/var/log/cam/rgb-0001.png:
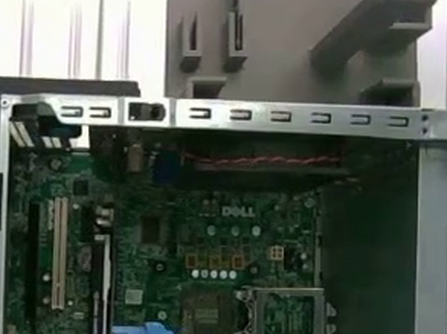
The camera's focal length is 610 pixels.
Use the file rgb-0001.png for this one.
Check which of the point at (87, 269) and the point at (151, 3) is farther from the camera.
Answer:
point at (151, 3)
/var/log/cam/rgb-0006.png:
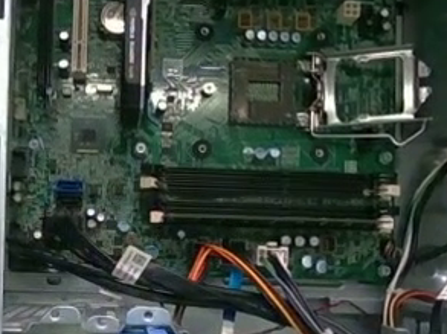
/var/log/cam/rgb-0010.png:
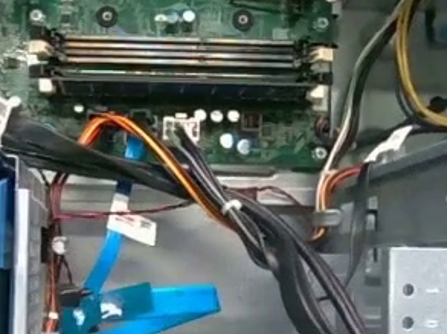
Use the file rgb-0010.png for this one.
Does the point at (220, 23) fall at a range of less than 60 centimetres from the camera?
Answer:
yes
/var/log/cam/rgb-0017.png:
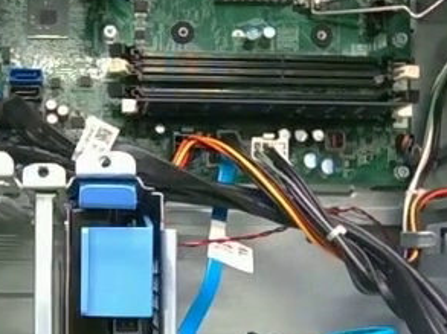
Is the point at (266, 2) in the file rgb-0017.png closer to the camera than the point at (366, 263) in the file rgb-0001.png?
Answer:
yes
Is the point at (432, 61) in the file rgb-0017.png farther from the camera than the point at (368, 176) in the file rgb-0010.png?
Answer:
yes
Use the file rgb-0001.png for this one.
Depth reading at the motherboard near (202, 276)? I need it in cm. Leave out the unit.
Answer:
47.5
